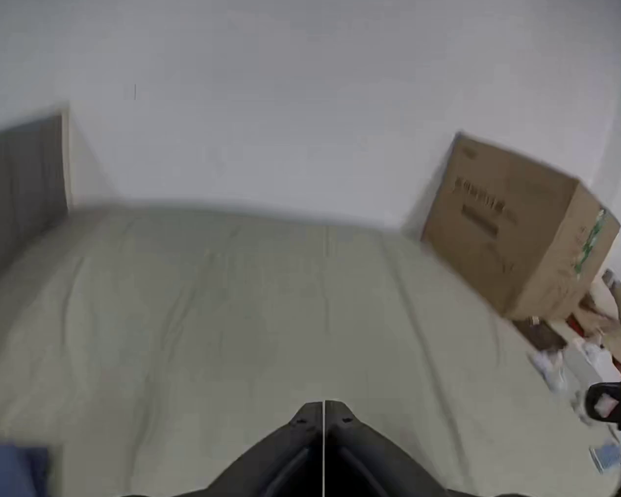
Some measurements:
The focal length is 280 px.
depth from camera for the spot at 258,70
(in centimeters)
Estimated at 81.1 cm.
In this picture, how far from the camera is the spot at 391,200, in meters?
About 1.143 m from the camera.
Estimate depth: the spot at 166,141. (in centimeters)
The depth is 85.6 cm.
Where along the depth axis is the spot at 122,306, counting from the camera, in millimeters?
463 mm.
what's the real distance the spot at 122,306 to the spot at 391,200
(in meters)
It comes to 1.032 m.
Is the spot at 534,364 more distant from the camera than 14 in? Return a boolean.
true
